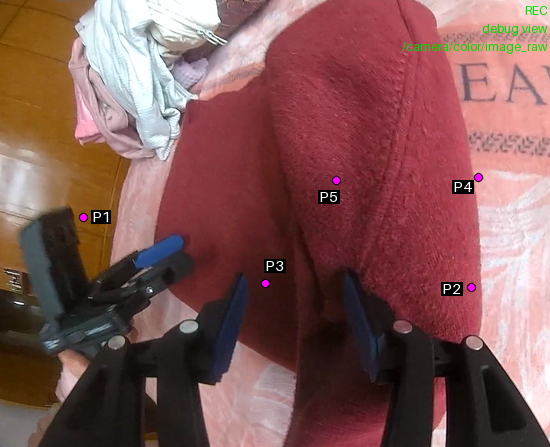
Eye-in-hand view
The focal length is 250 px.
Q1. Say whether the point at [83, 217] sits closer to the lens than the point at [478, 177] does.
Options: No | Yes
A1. No

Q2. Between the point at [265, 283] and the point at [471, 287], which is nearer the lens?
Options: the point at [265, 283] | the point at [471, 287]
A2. the point at [471, 287]

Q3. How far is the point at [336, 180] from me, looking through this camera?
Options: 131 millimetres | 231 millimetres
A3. 131 millimetres

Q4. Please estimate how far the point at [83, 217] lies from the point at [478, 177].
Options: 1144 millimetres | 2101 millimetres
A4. 2101 millimetres

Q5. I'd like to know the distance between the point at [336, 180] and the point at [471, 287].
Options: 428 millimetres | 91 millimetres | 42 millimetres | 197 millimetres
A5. 91 millimetres

